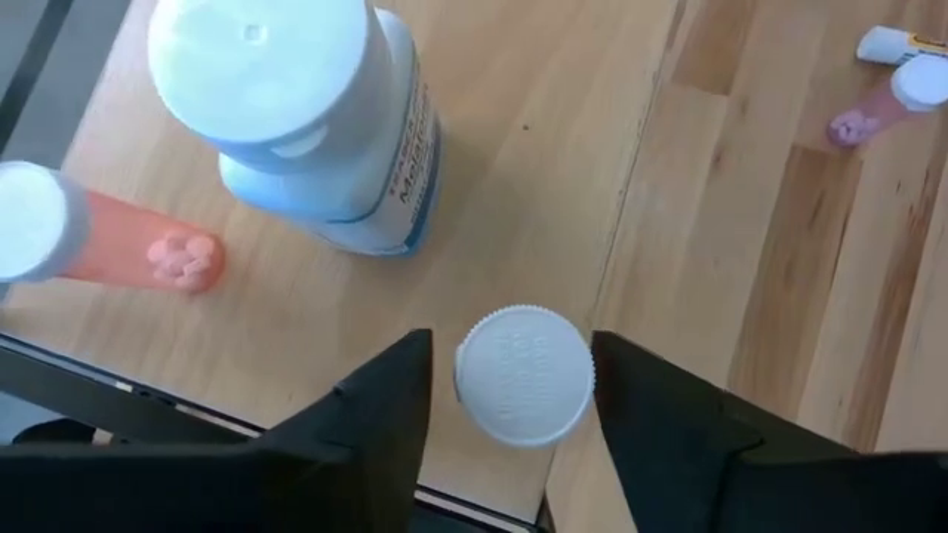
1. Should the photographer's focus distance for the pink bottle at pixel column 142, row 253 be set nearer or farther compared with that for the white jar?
Farther.
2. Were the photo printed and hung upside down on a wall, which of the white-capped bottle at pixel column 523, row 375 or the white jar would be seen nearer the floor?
The white jar.
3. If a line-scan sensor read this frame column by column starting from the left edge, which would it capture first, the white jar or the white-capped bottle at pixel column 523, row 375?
The white jar.
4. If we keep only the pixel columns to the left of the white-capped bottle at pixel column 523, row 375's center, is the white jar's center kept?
Yes.
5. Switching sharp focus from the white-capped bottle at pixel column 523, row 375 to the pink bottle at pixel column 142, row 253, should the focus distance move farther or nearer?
Farther.
